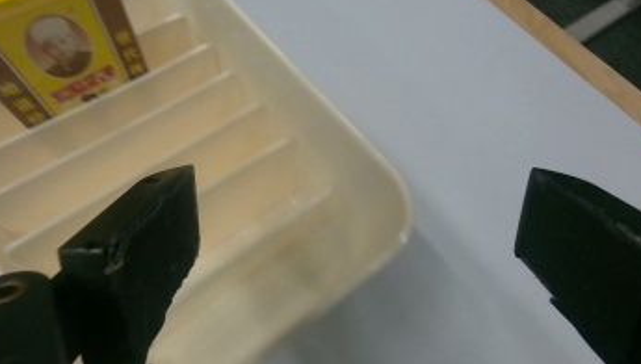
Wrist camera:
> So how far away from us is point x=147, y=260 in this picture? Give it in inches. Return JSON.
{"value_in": 2.8}
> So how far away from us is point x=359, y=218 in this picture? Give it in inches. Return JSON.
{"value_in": 7.5}
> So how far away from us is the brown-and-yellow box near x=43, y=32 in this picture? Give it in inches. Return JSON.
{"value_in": 5.7}
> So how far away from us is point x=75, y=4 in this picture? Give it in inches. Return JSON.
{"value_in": 5.6}
